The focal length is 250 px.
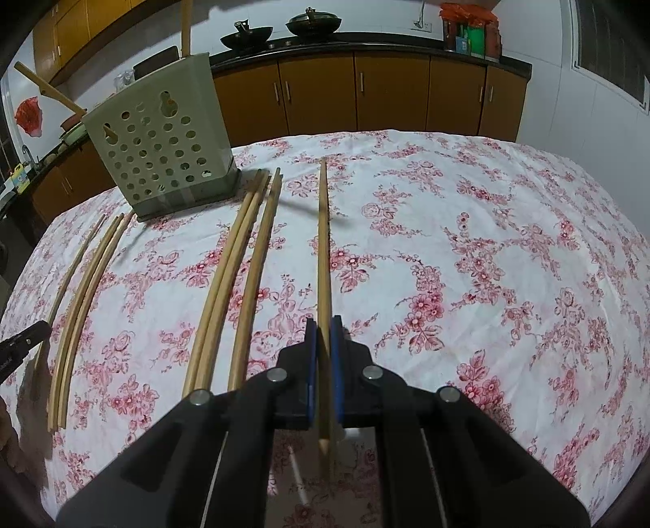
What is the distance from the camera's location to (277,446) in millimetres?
92

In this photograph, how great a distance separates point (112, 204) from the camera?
0.886ft

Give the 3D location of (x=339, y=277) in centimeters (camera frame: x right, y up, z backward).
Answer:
(1.0, -0.7, -15.2)

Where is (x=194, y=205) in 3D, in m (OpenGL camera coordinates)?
(-0.130, 0.060, -0.223)

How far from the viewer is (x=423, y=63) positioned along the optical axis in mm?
903

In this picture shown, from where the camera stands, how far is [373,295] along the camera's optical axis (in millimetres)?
142

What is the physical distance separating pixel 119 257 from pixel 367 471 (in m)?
0.265

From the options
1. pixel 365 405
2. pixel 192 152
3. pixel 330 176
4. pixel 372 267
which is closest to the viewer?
pixel 365 405

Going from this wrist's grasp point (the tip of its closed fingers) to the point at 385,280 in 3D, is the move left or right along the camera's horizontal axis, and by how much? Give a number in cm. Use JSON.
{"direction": "right", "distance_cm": 3.6}

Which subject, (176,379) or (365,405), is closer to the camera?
(365,405)

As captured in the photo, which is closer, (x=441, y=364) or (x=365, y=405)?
(x=365, y=405)

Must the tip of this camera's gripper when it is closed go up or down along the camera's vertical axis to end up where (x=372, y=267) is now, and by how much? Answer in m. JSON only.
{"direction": "up", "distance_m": 0.035}

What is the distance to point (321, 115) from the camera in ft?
3.781

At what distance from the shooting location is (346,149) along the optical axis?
0.884ft

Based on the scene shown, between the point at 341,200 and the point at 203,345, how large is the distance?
0.502 ft

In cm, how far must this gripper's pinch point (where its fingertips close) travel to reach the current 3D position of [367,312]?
2.6

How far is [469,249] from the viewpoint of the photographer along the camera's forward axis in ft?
0.516

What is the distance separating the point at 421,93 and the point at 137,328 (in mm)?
1481

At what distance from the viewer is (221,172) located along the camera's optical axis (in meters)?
0.205

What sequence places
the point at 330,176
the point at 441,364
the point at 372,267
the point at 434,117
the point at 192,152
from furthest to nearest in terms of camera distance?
the point at 434,117 → the point at 330,176 → the point at 192,152 → the point at 372,267 → the point at 441,364

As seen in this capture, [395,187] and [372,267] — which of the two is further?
[395,187]

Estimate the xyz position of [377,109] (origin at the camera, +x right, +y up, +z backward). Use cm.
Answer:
(28.8, 83.4, -112.7)

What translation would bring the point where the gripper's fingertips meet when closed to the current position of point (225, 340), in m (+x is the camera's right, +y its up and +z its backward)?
(-0.057, -0.007, -0.001)

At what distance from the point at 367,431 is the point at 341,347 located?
0.045 m

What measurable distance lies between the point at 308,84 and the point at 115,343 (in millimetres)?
1306

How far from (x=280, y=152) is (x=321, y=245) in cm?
17.4

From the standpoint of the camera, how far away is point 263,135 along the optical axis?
1.210 meters
